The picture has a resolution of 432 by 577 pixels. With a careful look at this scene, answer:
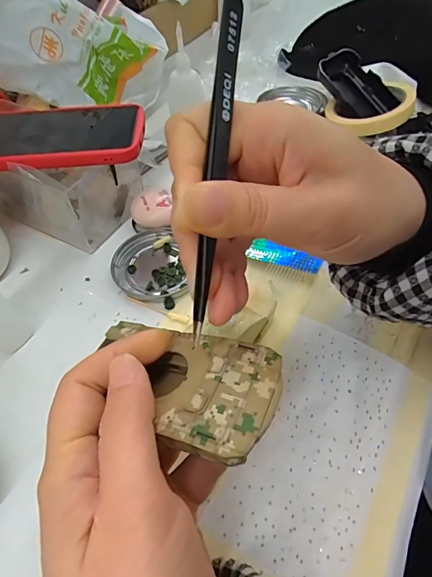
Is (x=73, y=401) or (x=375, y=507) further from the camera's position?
(x=375, y=507)

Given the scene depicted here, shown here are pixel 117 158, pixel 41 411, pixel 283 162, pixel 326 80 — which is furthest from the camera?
pixel 326 80

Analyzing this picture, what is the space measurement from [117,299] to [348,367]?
18.5cm

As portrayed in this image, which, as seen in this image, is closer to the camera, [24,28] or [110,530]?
[110,530]

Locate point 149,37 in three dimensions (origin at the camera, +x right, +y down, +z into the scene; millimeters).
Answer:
(-84, -316, 481)

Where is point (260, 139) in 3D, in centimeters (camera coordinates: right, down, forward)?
(1.7, -5.8, 14.8)

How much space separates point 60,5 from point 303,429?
1.411ft

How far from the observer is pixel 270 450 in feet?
0.796

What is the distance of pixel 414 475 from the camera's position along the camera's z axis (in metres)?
0.231

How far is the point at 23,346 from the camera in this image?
294 millimetres

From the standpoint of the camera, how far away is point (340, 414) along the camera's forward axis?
25.3 cm

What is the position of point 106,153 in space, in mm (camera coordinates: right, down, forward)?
(-87, -107, 307)

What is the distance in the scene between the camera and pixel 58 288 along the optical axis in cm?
33.1

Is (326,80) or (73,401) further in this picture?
(326,80)

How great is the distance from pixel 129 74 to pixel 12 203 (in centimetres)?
20.3

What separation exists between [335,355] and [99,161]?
0.236m

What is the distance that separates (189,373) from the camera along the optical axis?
168 millimetres

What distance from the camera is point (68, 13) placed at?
0.370 metres

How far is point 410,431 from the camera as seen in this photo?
0.245 m

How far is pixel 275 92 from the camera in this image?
1.614 feet

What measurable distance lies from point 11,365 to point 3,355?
12mm

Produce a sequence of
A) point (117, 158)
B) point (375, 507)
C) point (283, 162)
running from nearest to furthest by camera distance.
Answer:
point (283, 162) < point (375, 507) < point (117, 158)

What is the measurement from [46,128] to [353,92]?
1.228 ft
